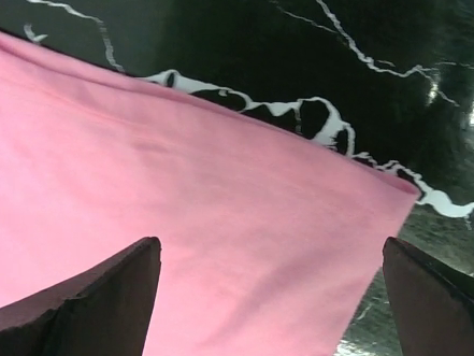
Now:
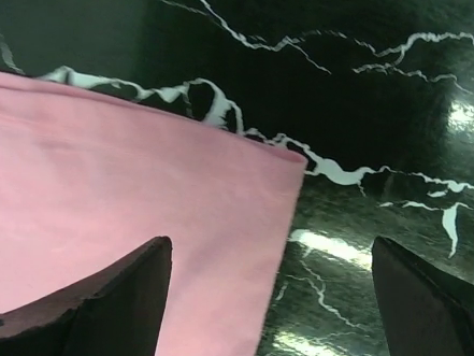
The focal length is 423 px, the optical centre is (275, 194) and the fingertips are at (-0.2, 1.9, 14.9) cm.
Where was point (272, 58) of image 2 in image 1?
[397, 84]
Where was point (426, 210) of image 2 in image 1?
out of view
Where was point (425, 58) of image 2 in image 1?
out of view
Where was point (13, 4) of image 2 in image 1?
[122, 0]
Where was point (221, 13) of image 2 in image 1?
[351, 33]
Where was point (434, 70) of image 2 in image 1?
out of view
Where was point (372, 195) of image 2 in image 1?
out of view
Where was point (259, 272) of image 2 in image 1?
[345, 291]
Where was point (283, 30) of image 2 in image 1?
[415, 58]
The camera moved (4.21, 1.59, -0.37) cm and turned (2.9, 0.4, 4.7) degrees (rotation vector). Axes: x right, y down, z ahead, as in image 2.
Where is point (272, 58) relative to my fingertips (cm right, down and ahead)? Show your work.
In image 1: (397, 84)
Lens distortion: small
Without the rotation = (397, 84) rotated by (-2.9, -0.4, -4.7) degrees = (384, 97)
Parallax in x = 384 - 272 = 112 px
Pixels from centre = 384 - 275 = 109 px
Depth = (focal length * move right - pixels from centre * move ahead) / parallax = (423 * 4.21 - 109 * (-0.37)) / 112 = (1780.83 - (-40.33)) / 112 = 1821.16 / 112 = 16.3 cm
Right of the camera = (x - centre x) * depth / focal length = (272 - 275) * 16.3 / 423 = -0.1 cm
Down from the camera = (y - centre y) * depth / focal length = (58 - 194) * 16.3 / 423 = -5.2 cm
From the fingertips = (right, down, depth) - fingertips = (-0.1, -5.2, 16.3) - (-0.2, 1.9, 14.9) = (0.1, -7.1, 1.4) cm
Between the fingers? no
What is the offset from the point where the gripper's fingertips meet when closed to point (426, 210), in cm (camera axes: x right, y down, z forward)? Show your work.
In image 1: out of view, so can't triangulate
Depth: about 16.9 cm
Right of the camera = (x - centre x) * depth / focal length = (426 - 275) * 16.9 / 423 = 6.0 cm
Down from the camera = (y - centre y) * depth / focal length = (210 - 194) * 16.9 / 423 = 0.6 cm
From the fingertips = (right, down, depth) - fingertips = (6.0, 0.6, 16.9) - (-0.2, 1.9, 14.9) = (6.2, -1.3, 2.0) cm
Between the fingers? no
